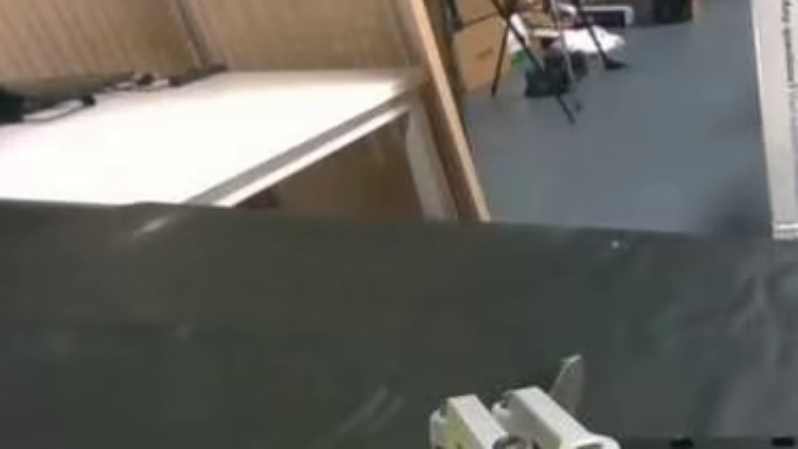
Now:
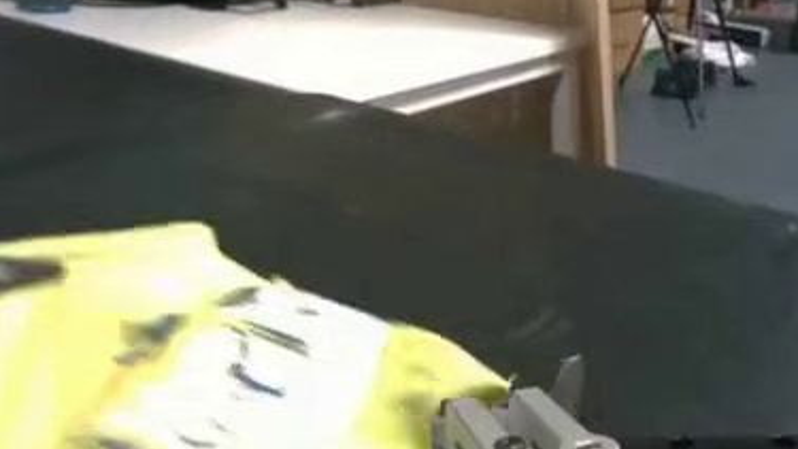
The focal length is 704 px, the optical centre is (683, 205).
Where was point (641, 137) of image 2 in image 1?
[521, 143]
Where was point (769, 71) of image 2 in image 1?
[638, 48]
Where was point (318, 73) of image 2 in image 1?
[145, 174]
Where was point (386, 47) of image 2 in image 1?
[212, 129]
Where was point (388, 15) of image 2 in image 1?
[210, 90]
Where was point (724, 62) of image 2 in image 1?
[591, 49]
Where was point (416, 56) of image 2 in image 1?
[245, 133]
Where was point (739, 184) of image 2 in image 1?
[626, 169]
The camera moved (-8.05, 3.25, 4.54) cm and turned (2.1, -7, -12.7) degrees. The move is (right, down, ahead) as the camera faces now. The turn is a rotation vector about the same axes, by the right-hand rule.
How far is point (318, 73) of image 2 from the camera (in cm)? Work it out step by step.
Same point in image 1: (145, 174)
Lens distortion: too large to triangulate
Depth ~ 96.8 cm
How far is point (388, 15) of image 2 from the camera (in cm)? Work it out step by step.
Same point in image 1: (210, 90)
Lens distortion: small
With the camera's turn undone = (210, 90) rotated by (-2.1, 7, 12.7) degrees = (359, 38)
Parallax in x = 359 - 388 = -29 px
Pixels from centre = 359 - 683 = -324 px
Depth = (focal length * move right - pixels from centre * move ahead) / parallax = (704 * (-8.05) - (-324) * 4.54) / (-29) = (-5667.2 - (-1470.96)) / (-29) = -4196.24 / (-29) = 144.7 cm
